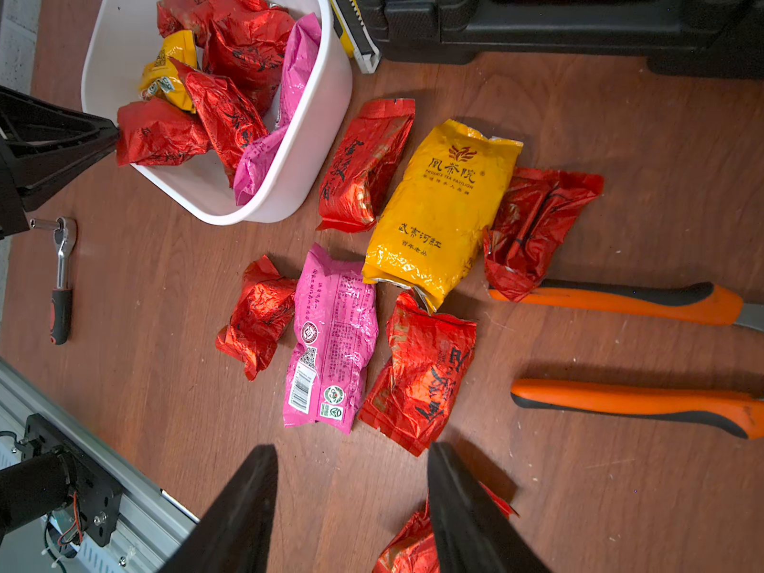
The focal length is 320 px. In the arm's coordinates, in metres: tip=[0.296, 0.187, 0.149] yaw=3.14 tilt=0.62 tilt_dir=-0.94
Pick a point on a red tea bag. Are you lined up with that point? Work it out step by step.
Red tea bag: pixel (409, 402)
Going straight down, the gripper lands at: (427, 375)
Offset right in the picture: about -0.012 m
Offset up in the picture: about -0.018 m
Picture right, in the arm's axes = (cos(yaw), sin(yaw)) = (cos(3.14), sin(3.14)) = (-1.000, 0.002)
Picture up, in the arm's axes = (-sin(yaw), cos(yaw)) = (-0.002, -1.000)
Move = offset right * picture right + offset up * picture up = -0.012 * (-1.000, 0.002) + (-0.018) * (-0.002, -1.000) = (0.012, 0.018) m
New position = tip + move = (0.296, 0.187) + (0.012, 0.018) = (0.308, 0.205) m
Length of the move = sqrt(0.012^2 + 0.018^2) = 0.022 m
Lined up (within 0.02 m)? 0.022 >= 0.02, so no
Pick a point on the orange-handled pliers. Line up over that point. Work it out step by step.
Orange-handled pliers: pixel (702, 303)
Going straight down, the gripper lands at: (427, 375)
Offset right in the picture: about 0.131 m
Offset up in the picture: about 0.043 m
Picture right, in the arm's axes = (cos(yaw), sin(yaw)) = (cos(3.14), sin(3.14)) = (-1.000, 0.002)
Picture up, in the arm's axes = (-sin(yaw), cos(yaw)) = (-0.002, -1.000)
Move = offset right * picture right + offset up * picture up = 0.131 * (-1.000, 0.002) + 0.043 * (-0.002, -1.000) = (-0.131, -0.043) m
New position = tip + move = (0.296, 0.187) + (-0.131, -0.043) = (0.165, 0.144) m
Length of the move = sqrt((-0.131)^2 + (-0.043)^2) = 0.138 m
Already lined up (within 0.02 m)? 0.138 >= 0.02, so no
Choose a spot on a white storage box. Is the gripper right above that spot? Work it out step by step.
White storage box: pixel (126, 42)
Going straight down, the gripper lands at: (427, 375)
Offset right in the picture: about -0.283 m
Offset up in the picture: about 0.269 m
Picture right, in the arm's axes = (cos(yaw), sin(yaw)) = (cos(3.14), sin(3.14)) = (-1.000, 0.002)
Picture up, in the arm's axes = (-sin(yaw), cos(yaw)) = (-0.002, -1.000)
Move = offset right * picture right + offset up * picture up = -0.283 * (-1.000, 0.002) + 0.269 * (-0.002, -1.000) = (0.282, -0.270) m
New position = tip + move = (0.296, 0.187) + (0.282, -0.270) = (0.578, -0.083) m
Length of the move = sqrt(0.282^2 + (-0.270)^2) = 0.390 m
Lined up (within 0.02 m)? 0.390 >= 0.02, so no
